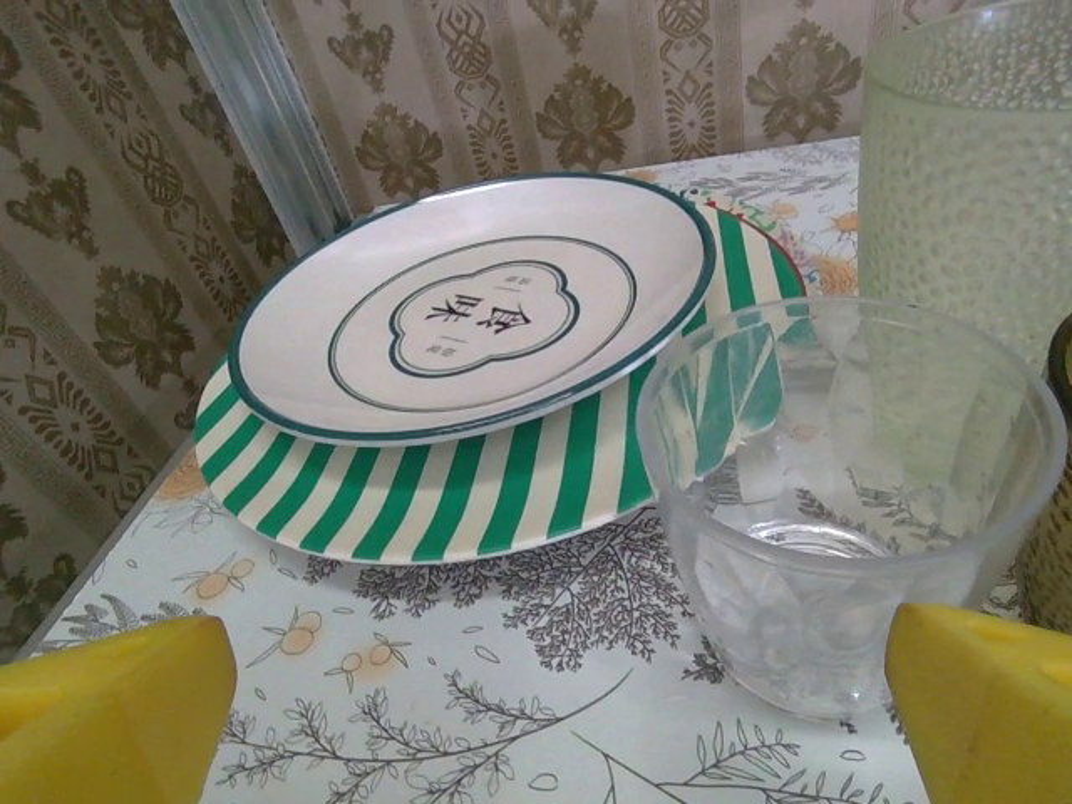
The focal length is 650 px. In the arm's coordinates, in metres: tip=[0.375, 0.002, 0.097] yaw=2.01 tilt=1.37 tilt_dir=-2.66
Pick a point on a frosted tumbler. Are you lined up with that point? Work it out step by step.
Frosted tumbler: at (963, 168)
Going straight down, the gripper lands: below the picture
Gap right in the picture ≈ 0.089 m
Gap up in the picture ≈ 0.077 m
Picture right, in the arm's axes = (cos(yaw), sin(yaw)) = (cos(2.01), sin(2.01)) = (-0.425, 0.905)
Picture up, in the arm's axes = (-sin(yaw), cos(yaw)) = (-0.905, -0.425)
Move = gap right · picture right + gap up · picture up = 0.089 · (-0.425, 0.905) + 0.077 · (-0.905, -0.425) = (-0.108, 0.048) m
New position = tip + move = (0.375, 0.002) + (-0.108, 0.048) = (0.267, 0.050) m
Length of the move = √((-0.108)² + 0.048²) = 0.118 m
Lined up (within 0.02 m)? 0.118 ≥ 0.02, so no
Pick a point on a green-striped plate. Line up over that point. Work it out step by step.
Green-striped plate: at (503, 494)
Going straight down, the gripper lands: below the picture
Gap right in the picture ≈ -0.026 m
Gap up in the picture ≈ 0.092 m
Picture right, in the arm's axes = (cos(yaw), sin(yaw)) = (cos(2.01), sin(2.01)) = (-0.425, 0.905)
Picture up, in the arm's axes = (-sin(yaw), cos(yaw)) = (-0.905, -0.425)
Move = gap right · picture right + gap up · picture up = -0.026 · (-0.425, 0.905) + 0.092 · (-0.905, -0.425) = (-0.072, -0.063) m
New position = tip + move = (0.375, 0.002) + (-0.072, -0.063) = (0.303, -0.061) m
Length of the move = √((-0.072)² + (-0.063)²) = 0.096 m
Lined up before the move (within 0.02 m)? 0.096 ≥ 0.02, so no
